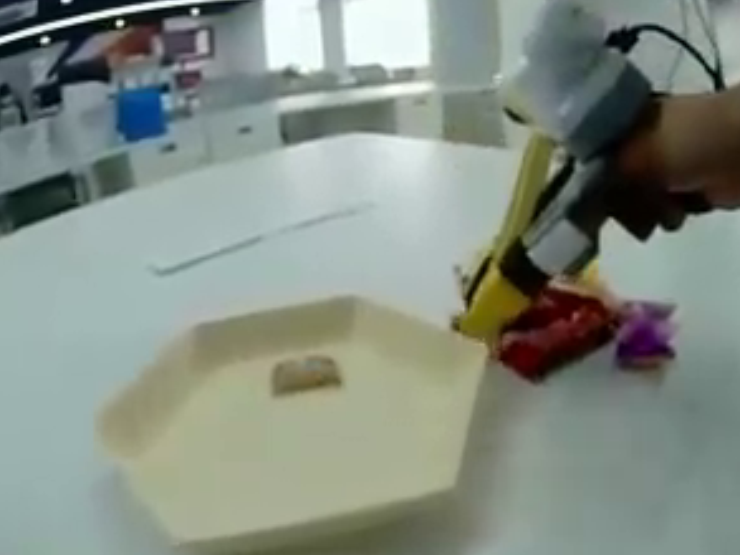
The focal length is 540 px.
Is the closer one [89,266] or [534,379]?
[534,379]

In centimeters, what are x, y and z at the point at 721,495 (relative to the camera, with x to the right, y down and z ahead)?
(17.7, 10.4, 21.0)

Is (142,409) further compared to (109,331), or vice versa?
(109,331)

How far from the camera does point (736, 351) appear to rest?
32.7 cm

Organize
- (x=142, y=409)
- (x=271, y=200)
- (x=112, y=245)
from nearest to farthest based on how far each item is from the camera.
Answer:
1. (x=142, y=409)
2. (x=112, y=245)
3. (x=271, y=200)

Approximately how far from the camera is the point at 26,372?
1.290ft

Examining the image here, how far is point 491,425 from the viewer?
11.30 inches

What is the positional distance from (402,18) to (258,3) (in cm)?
210.5

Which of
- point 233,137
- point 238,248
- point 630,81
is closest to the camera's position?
point 630,81

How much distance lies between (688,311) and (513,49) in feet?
14.15

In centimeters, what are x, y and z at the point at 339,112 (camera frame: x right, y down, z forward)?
(-20.0, -106.6, 332.7)

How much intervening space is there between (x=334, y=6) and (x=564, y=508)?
6.33m

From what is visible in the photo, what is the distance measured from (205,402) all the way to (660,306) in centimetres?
33.0

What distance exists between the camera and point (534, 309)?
38.1cm

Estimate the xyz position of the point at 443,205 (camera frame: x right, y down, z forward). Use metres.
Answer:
(0.097, -0.097, 0.709)

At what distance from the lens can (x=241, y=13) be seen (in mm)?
6064

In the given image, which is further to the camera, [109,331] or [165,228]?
[165,228]

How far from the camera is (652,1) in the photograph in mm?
3830

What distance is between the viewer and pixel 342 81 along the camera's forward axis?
4.68 metres

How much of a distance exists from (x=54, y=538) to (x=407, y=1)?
568.2cm

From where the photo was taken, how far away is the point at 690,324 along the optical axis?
1.211ft

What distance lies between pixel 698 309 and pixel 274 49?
638.9 cm

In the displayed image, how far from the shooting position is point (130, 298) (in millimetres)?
512
